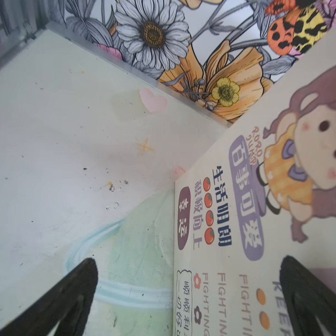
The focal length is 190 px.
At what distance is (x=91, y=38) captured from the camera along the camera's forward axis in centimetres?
36.2

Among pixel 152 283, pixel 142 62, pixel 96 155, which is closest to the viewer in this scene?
pixel 152 283

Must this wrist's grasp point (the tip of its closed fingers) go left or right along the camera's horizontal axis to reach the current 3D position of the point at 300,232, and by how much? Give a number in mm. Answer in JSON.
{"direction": "right", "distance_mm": 64}

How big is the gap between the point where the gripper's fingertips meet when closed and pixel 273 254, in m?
0.059

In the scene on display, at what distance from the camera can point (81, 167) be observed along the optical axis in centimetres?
25.6

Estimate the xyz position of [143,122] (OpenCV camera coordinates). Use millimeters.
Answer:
(-38, -71, 318)

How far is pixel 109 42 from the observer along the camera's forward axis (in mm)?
358

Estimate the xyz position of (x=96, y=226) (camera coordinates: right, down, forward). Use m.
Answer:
(-0.082, 0.064, 0.236)

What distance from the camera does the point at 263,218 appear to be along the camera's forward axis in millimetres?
126

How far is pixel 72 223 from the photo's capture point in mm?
229

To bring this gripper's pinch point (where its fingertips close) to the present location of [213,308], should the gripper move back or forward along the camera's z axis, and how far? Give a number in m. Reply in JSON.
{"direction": "forward", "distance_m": 0.061}

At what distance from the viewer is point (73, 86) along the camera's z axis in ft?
0.969

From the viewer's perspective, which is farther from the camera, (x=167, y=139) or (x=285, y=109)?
(x=167, y=139)

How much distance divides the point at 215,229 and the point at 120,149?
0.175 m

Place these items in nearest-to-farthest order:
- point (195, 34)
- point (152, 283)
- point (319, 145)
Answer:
point (319, 145), point (152, 283), point (195, 34)

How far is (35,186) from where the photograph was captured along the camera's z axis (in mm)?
230

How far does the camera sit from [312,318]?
7.5 centimetres

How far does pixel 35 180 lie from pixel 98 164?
0.068m

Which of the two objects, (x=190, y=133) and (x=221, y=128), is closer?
(x=190, y=133)

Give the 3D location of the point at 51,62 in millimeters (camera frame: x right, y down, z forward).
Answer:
(-170, -147, 298)

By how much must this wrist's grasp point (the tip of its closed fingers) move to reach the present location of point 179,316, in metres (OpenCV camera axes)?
(0.003, 0.098, 0.109)

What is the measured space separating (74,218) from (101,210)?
29 millimetres

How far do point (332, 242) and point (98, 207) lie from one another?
0.753ft

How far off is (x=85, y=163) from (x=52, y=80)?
128mm

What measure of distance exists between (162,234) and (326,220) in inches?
7.93

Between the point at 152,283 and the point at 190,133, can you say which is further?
the point at 190,133

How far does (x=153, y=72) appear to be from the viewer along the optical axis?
0.384 meters
